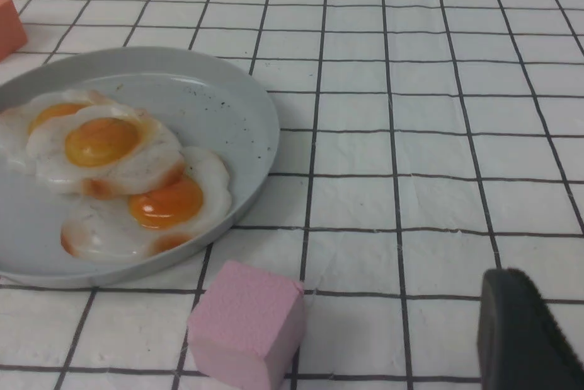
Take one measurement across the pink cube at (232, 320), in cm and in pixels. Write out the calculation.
True size ≈ 4.6 cm
Endpoints: (196, 306), (297, 346)
Size in pixels = √((297 - 196)² + (346 - 306)²) = 109 px
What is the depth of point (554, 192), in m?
0.316
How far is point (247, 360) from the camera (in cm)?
21.2
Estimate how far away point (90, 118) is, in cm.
33.0
